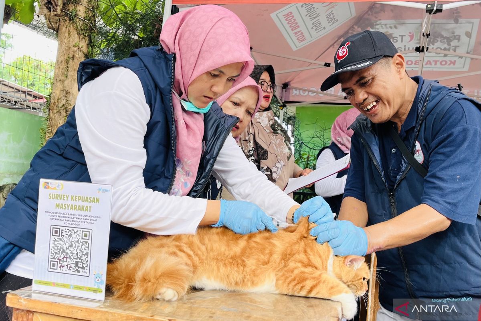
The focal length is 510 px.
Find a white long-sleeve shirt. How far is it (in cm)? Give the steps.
Location: (127, 161)
Edge pixels: (79, 132), (283, 221)
Size in the image = sqrt((283 - 79)**2 + (221 - 132)**2) = 223 px
Real size ~ 45.3 cm
Distance from the camera = focal length * real size / size in the image = 510 * 45.3 / 223 = 103.6 cm
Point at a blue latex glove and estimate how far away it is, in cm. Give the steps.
Location: (243, 217)
Edge pixels: (220, 212), (276, 227)
Size in the image = sqrt((276 - 220)**2 + (227 - 212)**2) = 58 px
Real size ~ 13.0 cm
Distance from the camera = focal length * real size / size in the image = 510 * 13.0 / 58 = 114.3 cm
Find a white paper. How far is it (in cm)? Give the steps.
Location: (72, 239)
Edge pixels: (70, 295), (74, 182)
Size in the image = sqrt((74 - 70)**2 + (295 - 182)**2) = 113 px
Real size ~ 21.1 cm
Distance from the camera = focal length * real size / size in the image = 510 * 21.1 / 113 = 95.2 cm
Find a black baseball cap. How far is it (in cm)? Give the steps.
Location: (359, 54)
Edge pixels: (320, 85), (387, 36)
Size in the image = sqrt((387 - 320)**2 + (85 - 36)**2) = 83 px
Real size ~ 21.0 cm
Distance from the camera = focal length * real size / size in the image = 510 * 21.0 / 83 = 129.0 cm
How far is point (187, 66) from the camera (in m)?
1.160
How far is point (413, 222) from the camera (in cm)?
116.4
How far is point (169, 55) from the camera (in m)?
1.135
